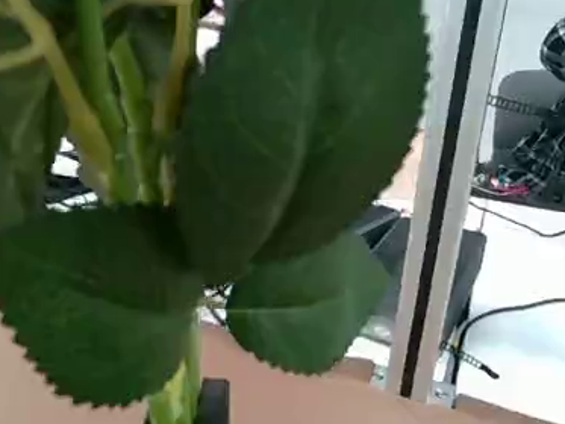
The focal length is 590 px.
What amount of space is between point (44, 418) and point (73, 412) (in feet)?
0.082

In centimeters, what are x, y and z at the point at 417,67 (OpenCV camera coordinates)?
(1.6, -1.7, 7.3)

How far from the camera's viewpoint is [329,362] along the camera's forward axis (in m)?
0.116

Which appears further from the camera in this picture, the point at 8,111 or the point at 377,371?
the point at 377,371

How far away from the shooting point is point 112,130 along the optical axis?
0.088m

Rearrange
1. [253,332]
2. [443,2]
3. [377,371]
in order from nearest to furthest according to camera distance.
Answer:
[253,332], [443,2], [377,371]

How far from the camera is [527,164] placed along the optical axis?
1.634m

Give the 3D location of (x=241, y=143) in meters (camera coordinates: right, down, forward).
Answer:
(-0.005, -0.009, 0.074)

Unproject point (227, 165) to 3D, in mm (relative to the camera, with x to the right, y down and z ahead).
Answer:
(-7, -6, 76)

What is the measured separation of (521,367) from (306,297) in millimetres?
593

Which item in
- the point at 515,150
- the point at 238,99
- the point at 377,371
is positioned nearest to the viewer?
the point at 238,99

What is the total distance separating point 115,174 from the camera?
3.53 inches

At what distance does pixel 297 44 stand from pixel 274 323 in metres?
0.054

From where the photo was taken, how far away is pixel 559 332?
2.293 feet

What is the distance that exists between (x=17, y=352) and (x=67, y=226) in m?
0.578

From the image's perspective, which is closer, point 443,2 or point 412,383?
point 443,2

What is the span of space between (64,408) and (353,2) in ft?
1.725

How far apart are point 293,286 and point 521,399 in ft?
1.805

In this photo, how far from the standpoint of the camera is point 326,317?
111mm

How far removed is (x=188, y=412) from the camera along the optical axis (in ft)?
0.383

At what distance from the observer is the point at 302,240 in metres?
0.086

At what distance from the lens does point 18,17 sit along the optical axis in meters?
0.078
